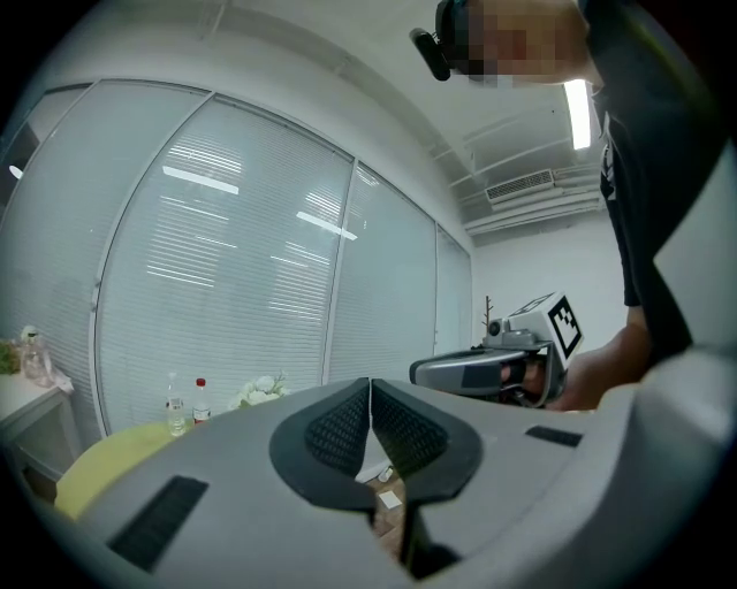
**Question:** Where along the depth axis is the flowers at column 261, row 390, counting from the camera? [cm]
**Answer:** About 34.5 centimeters.

**Question:** depth of the point at column 355, row 314
[cm]
**Answer:** About 101.2 centimeters.

**Question:** Is the point at column 478, row 185 in front of the point at column 279, row 406, as seen from the camera?
**Answer:** Nope.

